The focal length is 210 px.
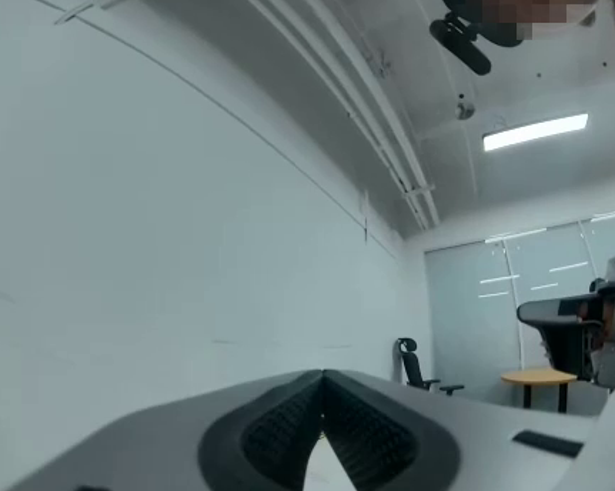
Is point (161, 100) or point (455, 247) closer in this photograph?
point (161, 100)

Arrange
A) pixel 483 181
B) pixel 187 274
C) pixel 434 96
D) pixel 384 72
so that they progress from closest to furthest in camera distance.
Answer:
pixel 187 274
pixel 384 72
pixel 434 96
pixel 483 181

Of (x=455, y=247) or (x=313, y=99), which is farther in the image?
(x=455, y=247)

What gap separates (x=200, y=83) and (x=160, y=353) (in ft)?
3.46

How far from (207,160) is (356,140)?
177.0 cm

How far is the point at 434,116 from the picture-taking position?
6.527 ft

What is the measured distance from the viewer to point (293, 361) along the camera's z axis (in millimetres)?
878

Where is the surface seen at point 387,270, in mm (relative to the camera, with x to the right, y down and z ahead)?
(803, 244, 2068)

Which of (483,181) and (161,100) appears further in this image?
(483,181)

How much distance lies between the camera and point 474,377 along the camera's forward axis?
175.6 cm

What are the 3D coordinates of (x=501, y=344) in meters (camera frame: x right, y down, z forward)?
(2.149, 1.055, 1.716)

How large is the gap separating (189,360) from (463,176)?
3.46 metres

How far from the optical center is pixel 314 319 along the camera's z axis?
1.06 m

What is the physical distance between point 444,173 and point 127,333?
11.505 ft

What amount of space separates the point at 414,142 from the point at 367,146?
0.65 m

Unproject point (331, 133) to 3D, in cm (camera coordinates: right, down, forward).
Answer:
(19.3, -93.4, 170.0)

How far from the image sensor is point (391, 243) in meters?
2.35

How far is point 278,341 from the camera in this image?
0.85 meters

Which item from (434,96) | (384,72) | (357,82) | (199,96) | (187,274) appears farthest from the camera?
(434,96)

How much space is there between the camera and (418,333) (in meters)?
2.27

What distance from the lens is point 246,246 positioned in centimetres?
83.9

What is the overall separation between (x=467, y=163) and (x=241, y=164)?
2.98m

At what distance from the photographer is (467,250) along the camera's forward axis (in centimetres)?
228.2
